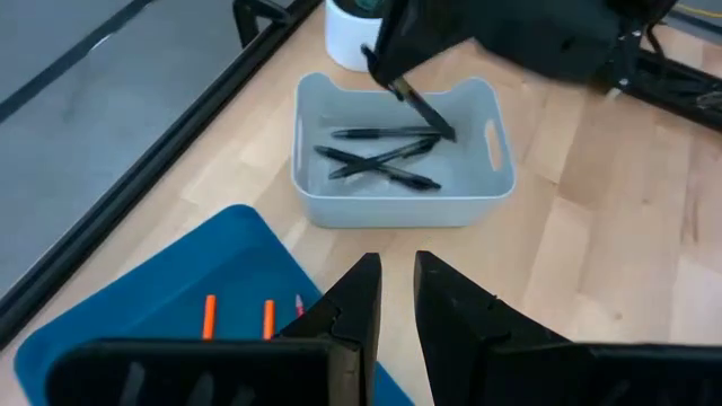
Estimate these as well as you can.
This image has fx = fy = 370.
gripper advance to level with the pencil at pixel (209,319):
17.1 cm.
TCP correction for the pencil at pixel (209,319):
14.8 cm to the left, 14.9 cm down.
jaw tip to the blue tray at pixel (229,261) distance:
27.9 cm.
L/R of the white bin at pixel (362,201) w.r.t. gripper:
Left.
forward reach from the jaw tips to the white bin at pixel (362,201):
19.8 cm.
